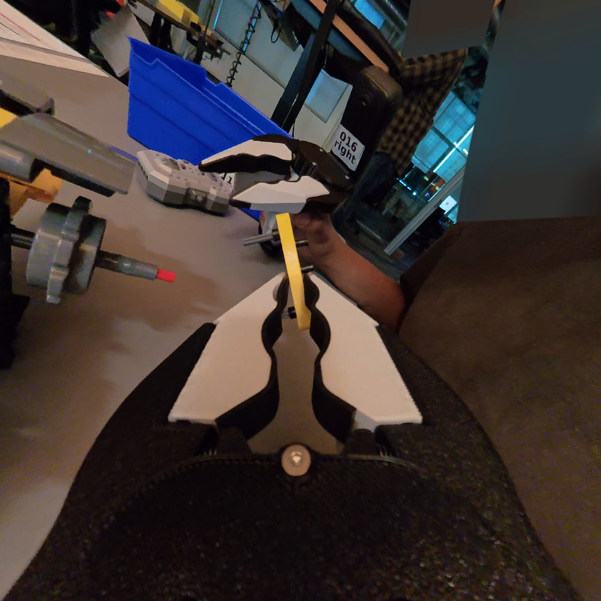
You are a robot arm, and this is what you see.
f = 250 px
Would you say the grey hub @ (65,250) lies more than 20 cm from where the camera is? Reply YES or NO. NO
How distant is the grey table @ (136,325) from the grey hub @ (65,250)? 11.2 cm
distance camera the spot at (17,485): 10.3 cm
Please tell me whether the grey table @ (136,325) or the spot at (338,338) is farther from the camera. the grey table @ (136,325)
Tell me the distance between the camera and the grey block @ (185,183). 28.0 cm
